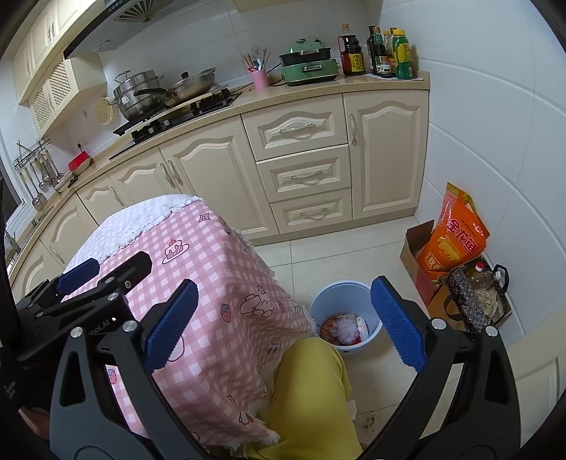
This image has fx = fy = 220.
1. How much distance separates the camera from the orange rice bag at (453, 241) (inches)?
Its depth is about 26.3 inches.
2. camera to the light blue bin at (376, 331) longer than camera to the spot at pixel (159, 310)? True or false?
True
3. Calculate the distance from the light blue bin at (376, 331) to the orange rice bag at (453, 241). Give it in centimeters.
Best guess: 47.5 centimeters.
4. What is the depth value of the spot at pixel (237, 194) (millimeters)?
Roughly 1022 millimeters from the viewpoint.
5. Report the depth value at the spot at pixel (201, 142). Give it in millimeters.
Its depth is about 836 millimeters.
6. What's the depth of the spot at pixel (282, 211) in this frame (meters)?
Somewhere near 1.097 meters.
